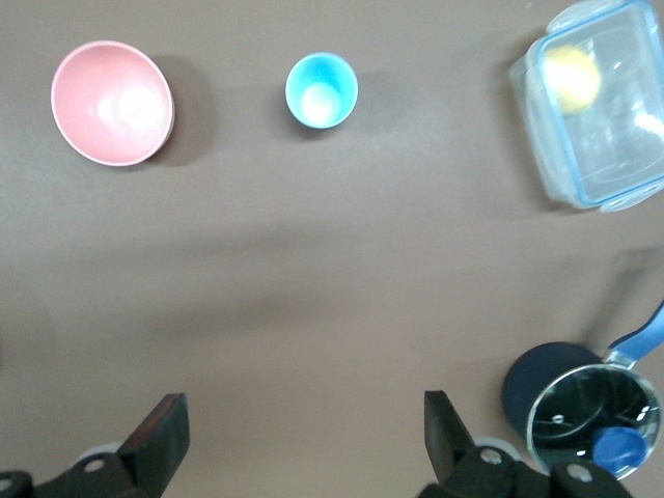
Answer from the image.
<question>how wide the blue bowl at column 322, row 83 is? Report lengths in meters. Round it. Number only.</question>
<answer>0.08</answer>
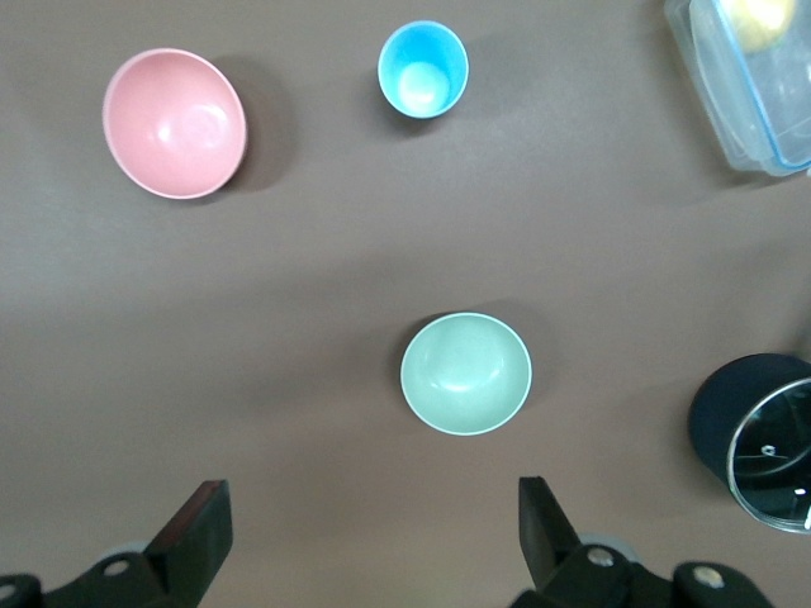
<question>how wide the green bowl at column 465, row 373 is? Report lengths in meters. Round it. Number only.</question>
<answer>0.14</answer>
